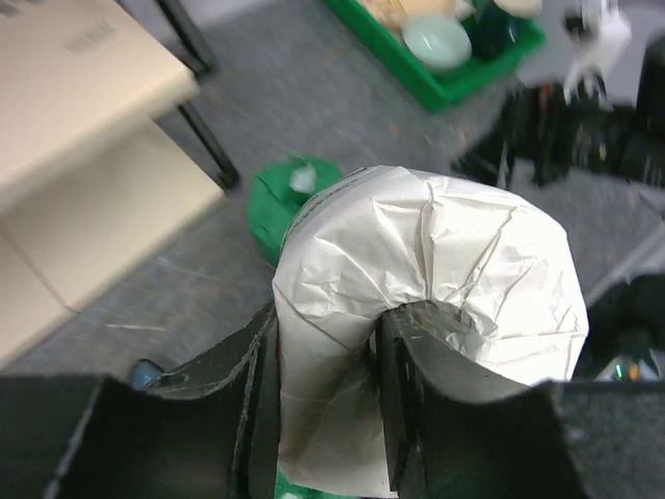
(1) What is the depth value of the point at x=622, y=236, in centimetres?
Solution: 62.4 cm
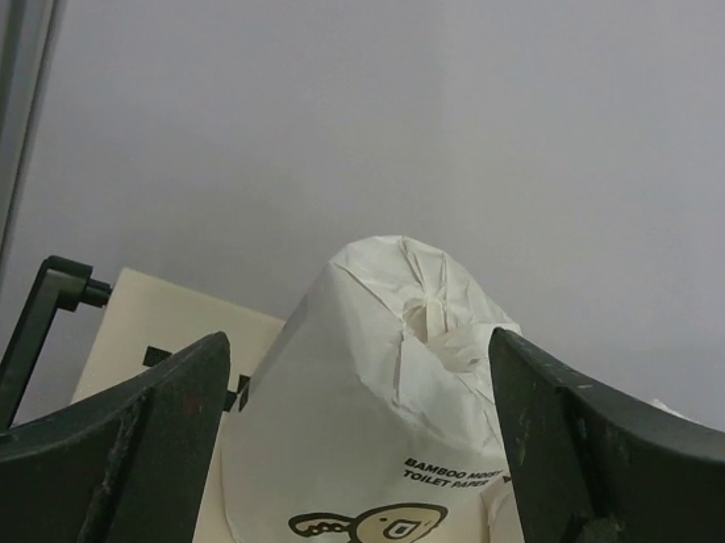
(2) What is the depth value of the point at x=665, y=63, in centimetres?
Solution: 36.6 cm
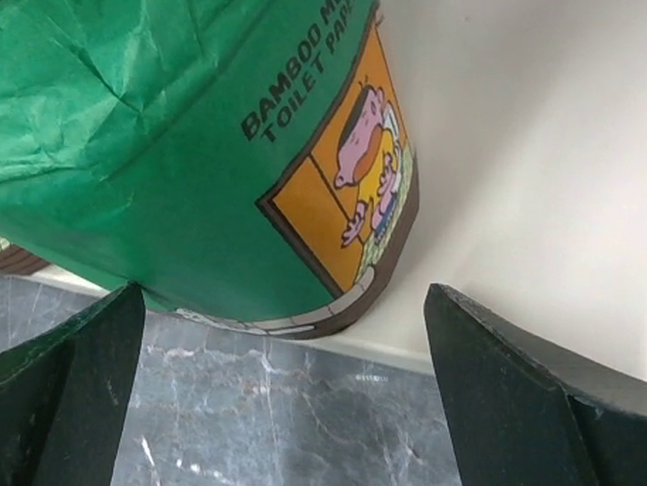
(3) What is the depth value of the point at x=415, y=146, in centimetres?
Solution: 19.3 cm
